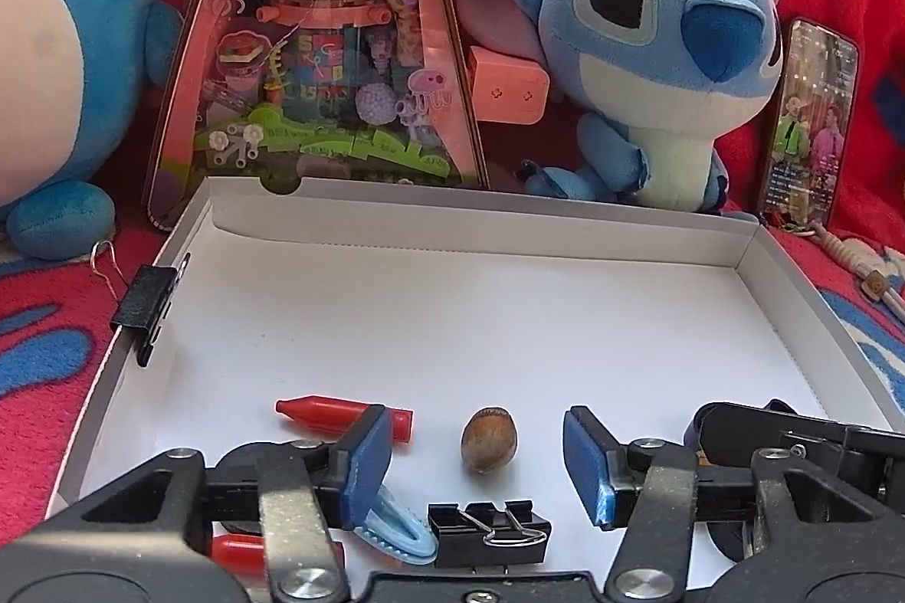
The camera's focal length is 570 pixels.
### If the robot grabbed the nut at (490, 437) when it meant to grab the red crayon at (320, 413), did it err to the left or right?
Right.

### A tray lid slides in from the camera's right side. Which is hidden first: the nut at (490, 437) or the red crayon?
The nut.

